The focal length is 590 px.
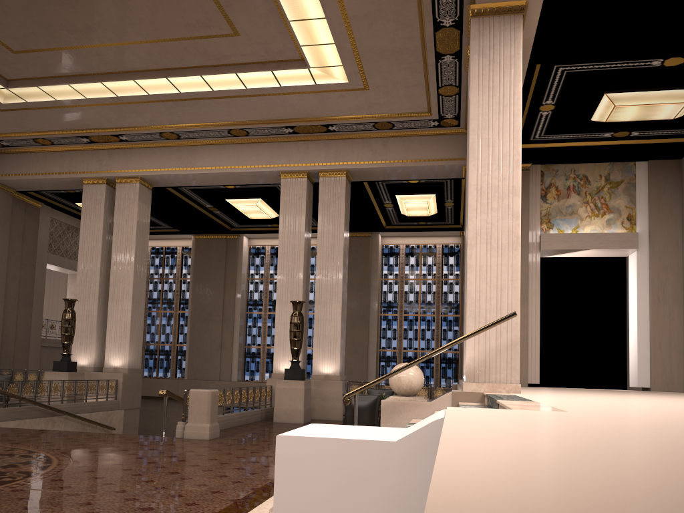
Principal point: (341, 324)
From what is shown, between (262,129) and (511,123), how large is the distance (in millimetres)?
8426

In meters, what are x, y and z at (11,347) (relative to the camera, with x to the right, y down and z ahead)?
(-10.10, 0.70, 17.97)

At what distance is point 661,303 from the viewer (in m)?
13.5

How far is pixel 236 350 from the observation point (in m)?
22.4

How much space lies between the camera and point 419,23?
10.3 m

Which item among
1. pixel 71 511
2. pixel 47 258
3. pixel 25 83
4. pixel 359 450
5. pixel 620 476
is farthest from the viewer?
pixel 47 258

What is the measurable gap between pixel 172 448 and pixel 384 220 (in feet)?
45.2

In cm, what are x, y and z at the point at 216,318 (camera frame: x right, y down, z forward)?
(-481, -20, 2259)

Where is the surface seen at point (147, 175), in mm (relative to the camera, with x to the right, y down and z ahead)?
(-5291, -4055, 16046)

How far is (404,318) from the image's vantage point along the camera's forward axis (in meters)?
21.9

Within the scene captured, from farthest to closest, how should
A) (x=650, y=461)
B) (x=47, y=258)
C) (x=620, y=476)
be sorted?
1. (x=47, y=258)
2. (x=650, y=461)
3. (x=620, y=476)

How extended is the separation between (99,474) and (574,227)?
39.0 ft

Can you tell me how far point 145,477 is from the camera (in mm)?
6221

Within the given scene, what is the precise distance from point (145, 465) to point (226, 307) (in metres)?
16.0

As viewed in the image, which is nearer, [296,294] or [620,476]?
[620,476]

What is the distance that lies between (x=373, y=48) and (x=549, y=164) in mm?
5580

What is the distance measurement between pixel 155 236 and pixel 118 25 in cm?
1318

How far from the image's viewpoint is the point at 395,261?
22.2 m

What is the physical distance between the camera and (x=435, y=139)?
14607 mm

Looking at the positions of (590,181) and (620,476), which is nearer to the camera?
(620,476)

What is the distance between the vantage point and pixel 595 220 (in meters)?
13.9

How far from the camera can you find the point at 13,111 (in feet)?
47.6
